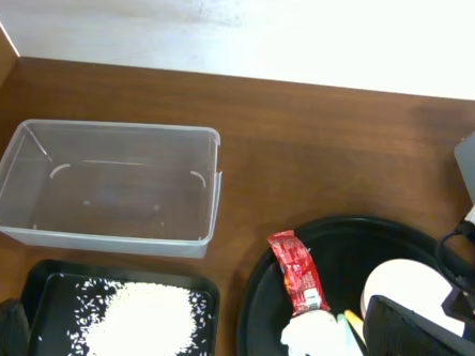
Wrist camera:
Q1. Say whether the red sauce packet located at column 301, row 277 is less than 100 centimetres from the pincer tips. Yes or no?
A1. Yes

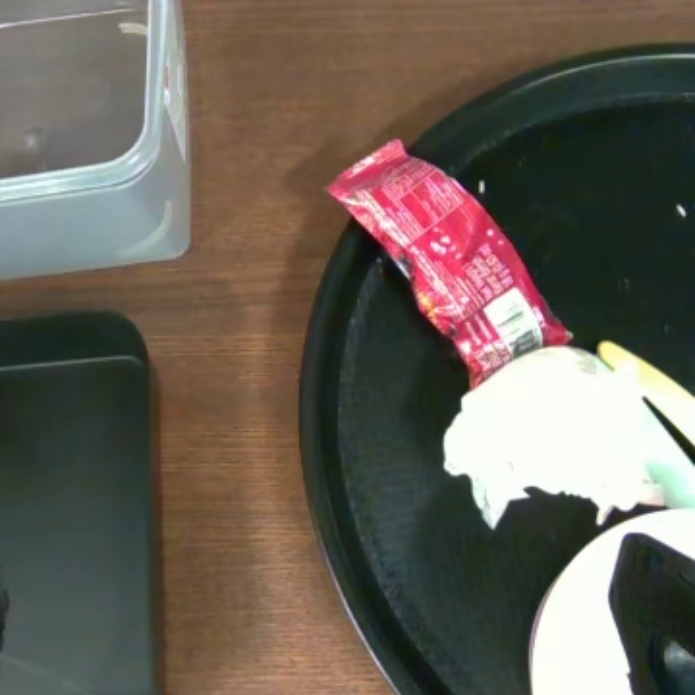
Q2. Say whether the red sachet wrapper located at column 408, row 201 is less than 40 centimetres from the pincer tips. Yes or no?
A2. Yes

